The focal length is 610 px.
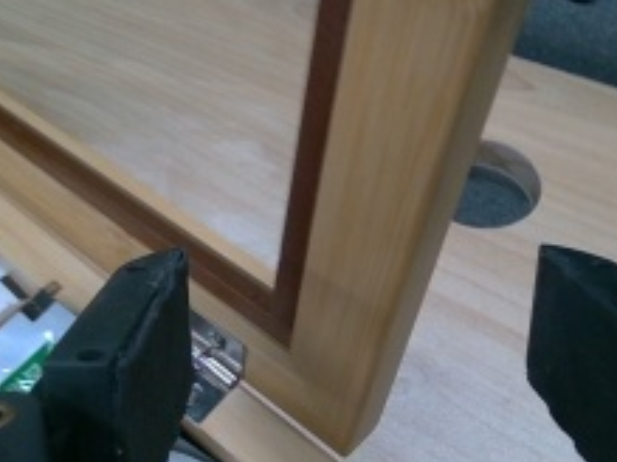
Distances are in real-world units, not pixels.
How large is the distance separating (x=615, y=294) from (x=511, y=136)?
20.5cm

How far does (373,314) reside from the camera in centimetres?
9.9

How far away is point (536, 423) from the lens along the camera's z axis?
0.193 m

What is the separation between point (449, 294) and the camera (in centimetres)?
22.4

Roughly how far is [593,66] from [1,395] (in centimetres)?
143.2

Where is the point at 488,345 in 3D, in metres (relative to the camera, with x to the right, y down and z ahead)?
(0.062, 0.040, 0.211)

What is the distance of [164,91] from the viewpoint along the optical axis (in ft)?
1.007

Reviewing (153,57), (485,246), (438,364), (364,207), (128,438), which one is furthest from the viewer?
(153,57)

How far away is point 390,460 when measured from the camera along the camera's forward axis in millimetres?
189

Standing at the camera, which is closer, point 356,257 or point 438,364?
point 356,257

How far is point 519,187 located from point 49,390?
22.7cm

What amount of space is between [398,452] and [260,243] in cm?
9.6

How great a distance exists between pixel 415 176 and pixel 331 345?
0.039 metres

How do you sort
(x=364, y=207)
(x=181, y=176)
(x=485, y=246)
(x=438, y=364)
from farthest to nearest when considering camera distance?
(x=181, y=176) → (x=485, y=246) → (x=438, y=364) → (x=364, y=207)

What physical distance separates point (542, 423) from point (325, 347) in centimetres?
11.7

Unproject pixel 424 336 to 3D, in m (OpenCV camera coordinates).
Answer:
(0.041, 0.037, 0.215)

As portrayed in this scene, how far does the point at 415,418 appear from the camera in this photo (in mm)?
197

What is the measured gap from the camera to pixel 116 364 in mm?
67

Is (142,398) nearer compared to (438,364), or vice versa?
(142,398)

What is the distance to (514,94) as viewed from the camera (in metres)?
0.289

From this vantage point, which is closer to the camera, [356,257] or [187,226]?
[356,257]

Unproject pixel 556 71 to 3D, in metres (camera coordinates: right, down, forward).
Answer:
(0.120, -0.077, 0.297)

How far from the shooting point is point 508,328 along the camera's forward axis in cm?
21.4
